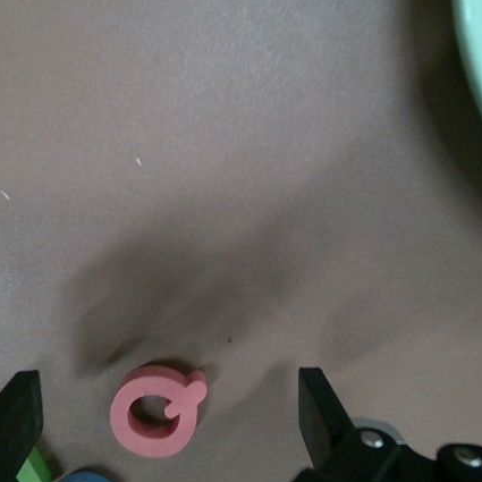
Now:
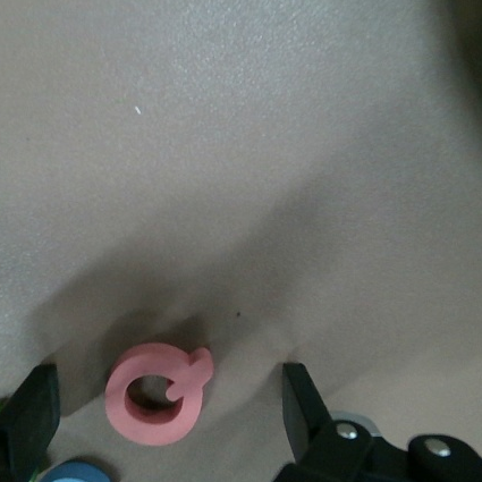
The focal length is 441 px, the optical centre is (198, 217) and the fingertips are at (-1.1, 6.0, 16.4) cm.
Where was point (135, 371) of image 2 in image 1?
[137, 391]
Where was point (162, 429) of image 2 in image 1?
[162, 442]
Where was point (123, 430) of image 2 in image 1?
[126, 443]
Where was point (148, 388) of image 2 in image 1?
[148, 406]
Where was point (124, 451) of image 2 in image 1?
[128, 462]
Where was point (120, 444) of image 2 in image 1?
[124, 455]
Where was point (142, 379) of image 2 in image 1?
[143, 399]
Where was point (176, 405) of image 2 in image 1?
[173, 421]
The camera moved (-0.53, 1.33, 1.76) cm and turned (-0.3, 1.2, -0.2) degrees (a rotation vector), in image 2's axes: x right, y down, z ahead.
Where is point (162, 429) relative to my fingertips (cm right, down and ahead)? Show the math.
Match in image 1: (162, 442)
Lens distortion: small, but there's too little parallax to triangulate reliably
Depth: about 14.7 cm
Right of the camera = (x - centre x) * depth / focal length = (162 - 198) * 14.7 / 441 = -1.2 cm
Down from the camera = (y - centre y) * depth / focal length = (429 - 217) * 14.7 / 441 = 7.1 cm
From the fingertips = (right, down, depth) - fingertips = (-1.2, 7.1, 14.7) - (-1.1, 6.0, 16.4) = (-0.1, 1.1, -1.7) cm
Between the fingers? yes
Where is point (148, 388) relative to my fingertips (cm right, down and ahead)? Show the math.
Match in image 1: (148, 406)
Lens distortion: small
With the camera's turn undone = (148, 406) rotated by (0.3, -1.2, 0.2) degrees = (138, 404)
Disparity in y = 404 - 388 = 16 px
Pixels from centre = 404 - 217 = 187 px
Depth = (focal length * move down - pixels from centre * move ahead) / disparity = (441 * 1.33 - 187 * 1.76) / 16 = (586.53 - 329.12) / 16 = 257.41 / 16 = 16.1 cm
Right of the camera = (x - centre x) * depth / focal length = (148 - 198) * 16.1 / 441 = -1.8 cm
Down from the camera = (y - centre y) * depth / focal length = (388 - 217) * 16.1 / 441 = 6.2 cm
From the fingertips = (right, down, depth) - fingertips = (-1.8, 6.2, 16.1) - (-1.1, 6.0, 16.4) = (-0.7, 0.2, -0.3) cm
Between the fingers? yes
